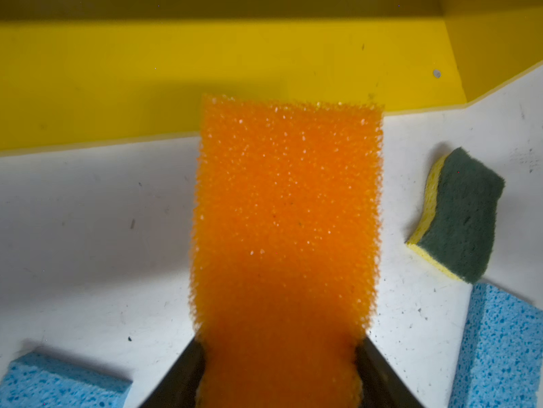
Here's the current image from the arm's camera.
Q1. Tell me the distance from the viewpoint to point <224, 365>. Report lengths in inches.
A1. about 3.0 inches

Q2. Taking point <34, 76> as the closer one, how much farther is point <396, 24>? Report lengths in inches.
A2. about 2.3 inches

Q3. Check if point <158, 106> is closer to camera than point <435, 13>.
A3. yes

Q4. Point <470, 256> is how far from the camera? Report lengths in inches.
A4. about 8.4 inches

